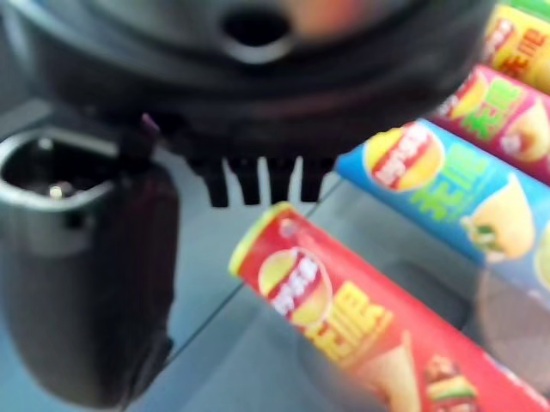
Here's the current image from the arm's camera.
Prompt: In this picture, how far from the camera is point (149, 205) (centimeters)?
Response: 6.4 cm

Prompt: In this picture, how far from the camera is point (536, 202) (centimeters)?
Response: 15.5 cm

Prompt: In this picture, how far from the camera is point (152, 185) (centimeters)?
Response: 6.4 cm

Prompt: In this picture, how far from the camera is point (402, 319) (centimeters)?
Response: 14.2 cm

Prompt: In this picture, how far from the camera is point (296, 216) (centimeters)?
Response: 16.5 cm

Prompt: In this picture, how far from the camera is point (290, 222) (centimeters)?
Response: 16.2 cm

